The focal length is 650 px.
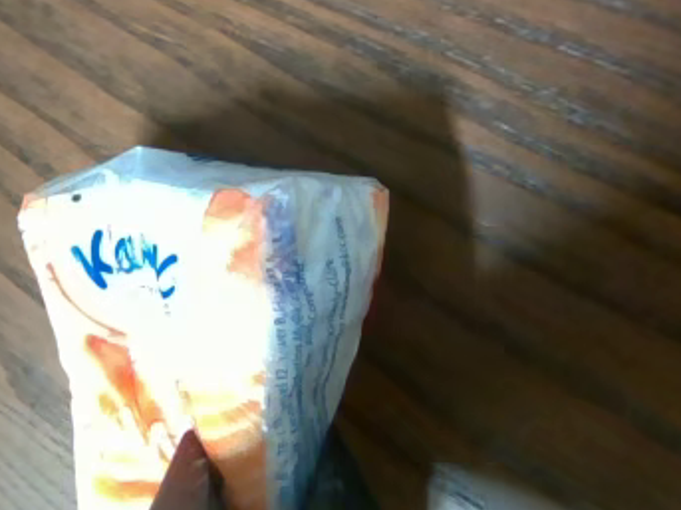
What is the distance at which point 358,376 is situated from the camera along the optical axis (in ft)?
0.336

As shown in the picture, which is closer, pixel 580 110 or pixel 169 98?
pixel 580 110

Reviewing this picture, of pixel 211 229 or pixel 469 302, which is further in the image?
pixel 469 302

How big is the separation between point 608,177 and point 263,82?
0.051m

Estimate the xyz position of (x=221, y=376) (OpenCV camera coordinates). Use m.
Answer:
(-0.015, 0.015, 0.077)

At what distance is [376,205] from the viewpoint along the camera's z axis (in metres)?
0.087

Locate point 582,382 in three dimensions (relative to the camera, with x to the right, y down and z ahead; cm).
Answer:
(3.2, 1.7, 9.1)

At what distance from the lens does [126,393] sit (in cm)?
9.5

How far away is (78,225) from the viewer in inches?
3.49

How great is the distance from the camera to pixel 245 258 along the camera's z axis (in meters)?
0.073

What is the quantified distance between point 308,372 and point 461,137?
1.53 inches

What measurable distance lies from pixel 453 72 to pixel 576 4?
0.65 inches

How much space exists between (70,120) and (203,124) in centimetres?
3.0

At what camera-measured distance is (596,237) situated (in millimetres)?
88

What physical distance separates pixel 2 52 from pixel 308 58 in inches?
2.64

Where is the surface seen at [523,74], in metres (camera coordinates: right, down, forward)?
(0.023, -0.024, 0.088)

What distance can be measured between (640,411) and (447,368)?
0.024 metres

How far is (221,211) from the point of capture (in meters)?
0.074

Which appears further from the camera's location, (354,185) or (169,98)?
(169,98)

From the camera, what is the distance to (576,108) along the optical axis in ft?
0.285

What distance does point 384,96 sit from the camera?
95 mm
